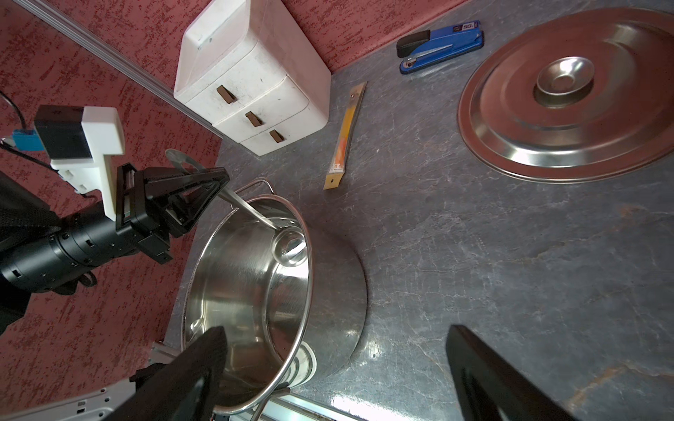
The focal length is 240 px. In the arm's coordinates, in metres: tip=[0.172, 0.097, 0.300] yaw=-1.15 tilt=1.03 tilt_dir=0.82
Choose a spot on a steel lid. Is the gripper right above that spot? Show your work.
Steel lid: at (567, 102)
Going straight down, the gripper lands at: (453, 334)
Gap right in the image ≈ 0.194 m
Gap up in the image ≈ 0.262 m
Image right, in the arm's axes = (cos(yaw), sin(yaw)) = (cos(-1.15), sin(-1.15)) = (0.408, -0.913)
Image up, in the arm's axes = (-sin(yaw), cos(yaw)) = (0.913, 0.408)
Move = gap right × image right + gap up × image up = 0.194 × (0.408, -0.913) + 0.262 × (0.913, 0.408) = (0.318, -0.070) m
New position = tip + move = (0.172, 0.097) + (0.318, -0.070) = (0.490, 0.027) m
Length of the move = √(0.318² + (-0.070)²) = 0.326 m
Lined up (within 0.02 m)? 0.326 ≥ 0.02, so no
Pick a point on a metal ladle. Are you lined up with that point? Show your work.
Metal ladle: at (289, 244)
Going straight down, the gripper lands at: (453, 334)
Gap right in the image ≈ -0.285 m
Gap up in the image ≈ 0.154 m
Image right, in the arm's axes = (cos(yaw), sin(yaw)) = (cos(-1.15), sin(-1.15)) = (0.408, -0.913)
Image up, in the arm's axes = (-sin(yaw), cos(yaw)) = (0.913, 0.408)
Move = gap right × image right + gap up × image up = -0.285 × (0.408, -0.913) + 0.154 × (0.913, 0.408) = (0.024, 0.323) m
New position = tip + move = (0.172, 0.097) + (0.024, 0.323) = (0.196, 0.420) m
Length of the move = √(0.024² + 0.323²) = 0.324 m
Lined up (within 0.02 m)? 0.324 ≥ 0.02, so no
